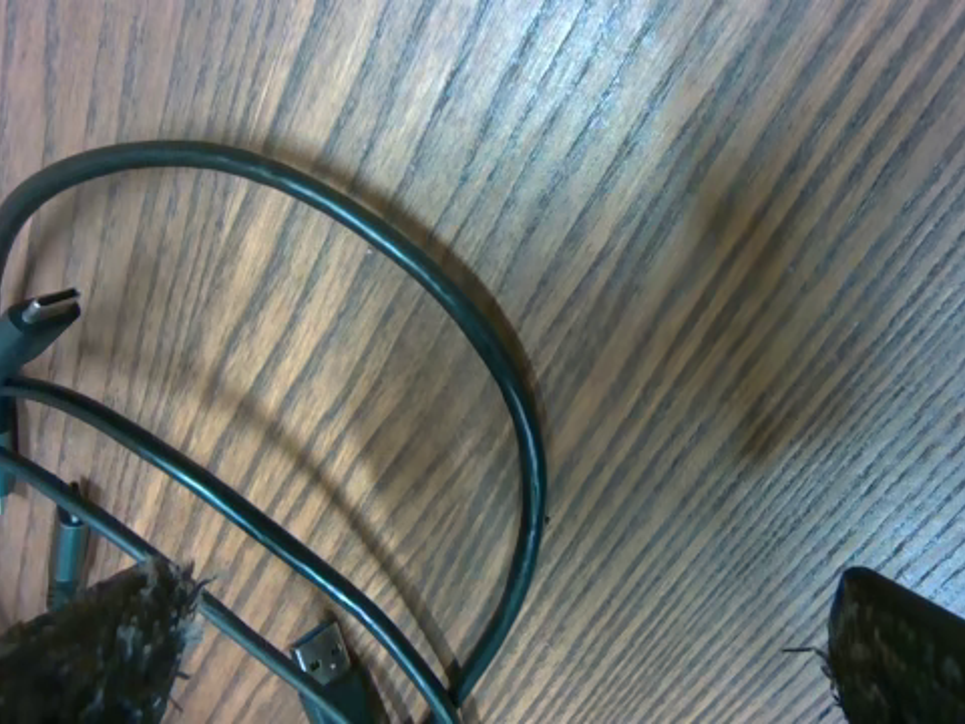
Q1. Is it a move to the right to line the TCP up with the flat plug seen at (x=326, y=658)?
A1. no

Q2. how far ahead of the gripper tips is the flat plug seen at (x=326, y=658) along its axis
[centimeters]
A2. 4.6

